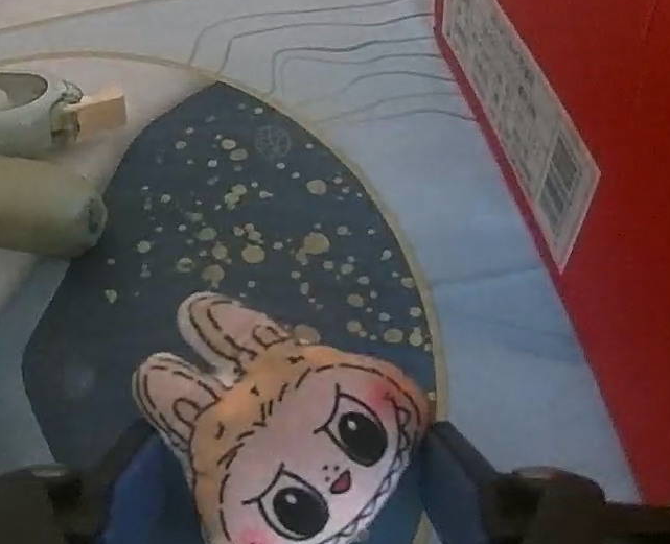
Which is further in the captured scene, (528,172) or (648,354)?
(528,172)

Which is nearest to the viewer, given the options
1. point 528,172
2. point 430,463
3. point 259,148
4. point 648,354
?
point 430,463

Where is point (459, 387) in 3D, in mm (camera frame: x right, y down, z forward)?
(30, 28, 183)

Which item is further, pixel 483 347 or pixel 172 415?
pixel 483 347

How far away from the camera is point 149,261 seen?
0.670 ft

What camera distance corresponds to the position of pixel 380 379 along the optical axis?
135 mm

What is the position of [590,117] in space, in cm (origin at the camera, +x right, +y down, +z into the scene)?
(5.6, -3.3, 16.2)

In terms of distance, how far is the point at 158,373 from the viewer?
0.139 m

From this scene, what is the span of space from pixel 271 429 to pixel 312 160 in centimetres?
11.3

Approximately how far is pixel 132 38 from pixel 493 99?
5.12 inches

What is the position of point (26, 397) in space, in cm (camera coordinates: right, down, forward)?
(-7.5, 3.1, 17.9)

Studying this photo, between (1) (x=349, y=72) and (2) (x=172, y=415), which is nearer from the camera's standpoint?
(2) (x=172, y=415)

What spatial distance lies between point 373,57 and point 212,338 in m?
0.146

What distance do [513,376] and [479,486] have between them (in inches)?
3.37

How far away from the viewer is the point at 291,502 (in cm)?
12.8

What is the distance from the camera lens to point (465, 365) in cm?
18.6

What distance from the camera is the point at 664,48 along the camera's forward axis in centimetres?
12.8

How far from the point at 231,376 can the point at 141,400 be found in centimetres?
1.9

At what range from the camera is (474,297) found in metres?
0.198

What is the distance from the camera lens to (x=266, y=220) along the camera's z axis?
0.212 metres

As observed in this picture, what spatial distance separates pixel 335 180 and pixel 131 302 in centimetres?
6.7

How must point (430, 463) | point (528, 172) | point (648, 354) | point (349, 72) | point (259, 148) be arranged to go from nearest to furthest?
point (430, 463) < point (648, 354) < point (528, 172) < point (259, 148) < point (349, 72)

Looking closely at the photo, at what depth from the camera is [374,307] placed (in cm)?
19.6
